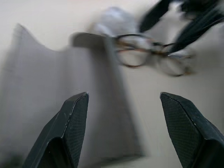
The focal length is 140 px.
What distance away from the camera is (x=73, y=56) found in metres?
0.191

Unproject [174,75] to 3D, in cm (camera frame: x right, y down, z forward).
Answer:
(9.1, -1.5, 20.3)

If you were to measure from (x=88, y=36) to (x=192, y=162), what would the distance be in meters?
0.185

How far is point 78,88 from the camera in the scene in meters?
0.162

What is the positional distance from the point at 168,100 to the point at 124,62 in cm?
12.0

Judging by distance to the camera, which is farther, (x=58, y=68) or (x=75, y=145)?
(x=58, y=68)

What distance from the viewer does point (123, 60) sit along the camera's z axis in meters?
0.204

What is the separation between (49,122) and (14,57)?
148 millimetres

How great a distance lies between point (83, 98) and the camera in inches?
3.49

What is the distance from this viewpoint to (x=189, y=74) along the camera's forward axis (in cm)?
20.9

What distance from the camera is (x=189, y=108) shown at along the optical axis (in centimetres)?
7.2

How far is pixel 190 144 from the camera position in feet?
0.212

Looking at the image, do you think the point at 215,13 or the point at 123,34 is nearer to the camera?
the point at 215,13

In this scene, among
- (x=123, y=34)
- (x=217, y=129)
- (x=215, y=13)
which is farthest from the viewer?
(x=123, y=34)

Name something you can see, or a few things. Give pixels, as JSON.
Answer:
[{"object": "case", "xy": [52, 104]}]

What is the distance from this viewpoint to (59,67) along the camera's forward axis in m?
0.176

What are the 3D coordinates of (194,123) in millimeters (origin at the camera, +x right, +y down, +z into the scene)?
(38, 18, 63)

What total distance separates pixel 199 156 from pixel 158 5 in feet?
0.753
